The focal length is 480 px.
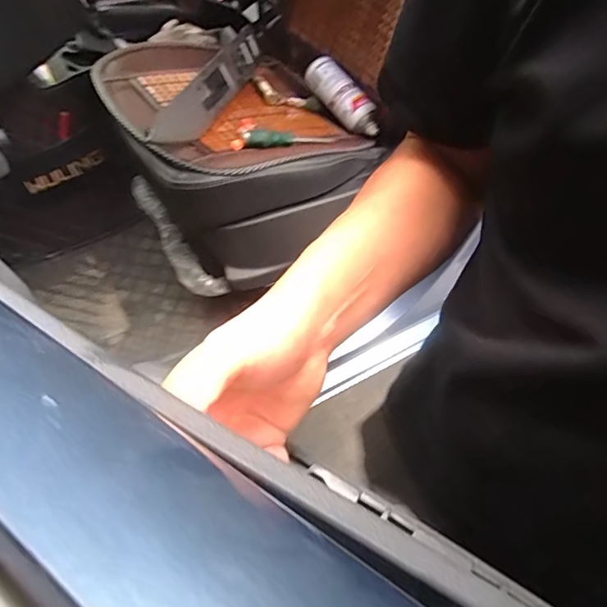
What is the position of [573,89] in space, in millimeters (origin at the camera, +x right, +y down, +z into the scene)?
(111, -87, 197)

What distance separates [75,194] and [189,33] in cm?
44.4

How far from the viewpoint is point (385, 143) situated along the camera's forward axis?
942 mm

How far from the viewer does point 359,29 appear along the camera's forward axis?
2.986 feet

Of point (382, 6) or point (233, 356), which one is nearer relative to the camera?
point (233, 356)

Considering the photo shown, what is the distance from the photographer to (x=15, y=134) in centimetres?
89.6

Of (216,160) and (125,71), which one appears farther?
(125,71)

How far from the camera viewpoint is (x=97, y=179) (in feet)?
3.349

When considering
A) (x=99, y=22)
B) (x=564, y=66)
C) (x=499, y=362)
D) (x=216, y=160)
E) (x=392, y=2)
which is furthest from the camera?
(x=99, y=22)

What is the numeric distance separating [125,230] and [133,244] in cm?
3.9

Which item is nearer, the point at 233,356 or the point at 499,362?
the point at 233,356

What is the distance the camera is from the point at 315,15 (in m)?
0.962

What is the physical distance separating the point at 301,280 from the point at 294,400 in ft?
0.223

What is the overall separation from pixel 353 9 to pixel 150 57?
0.398 metres

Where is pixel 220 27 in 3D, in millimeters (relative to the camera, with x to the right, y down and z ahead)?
(-202, -669, 1164)

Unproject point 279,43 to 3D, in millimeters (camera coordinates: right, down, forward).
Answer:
(-58, -620, 1148)

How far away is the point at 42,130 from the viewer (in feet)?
3.025

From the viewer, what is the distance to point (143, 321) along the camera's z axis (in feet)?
3.175

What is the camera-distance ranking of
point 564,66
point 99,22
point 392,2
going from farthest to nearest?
point 99,22
point 392,2
point 564,66

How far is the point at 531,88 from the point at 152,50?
90.9cm

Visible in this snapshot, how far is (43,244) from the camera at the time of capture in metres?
1.030

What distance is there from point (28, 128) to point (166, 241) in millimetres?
340

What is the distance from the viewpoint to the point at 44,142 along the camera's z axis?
0.933m
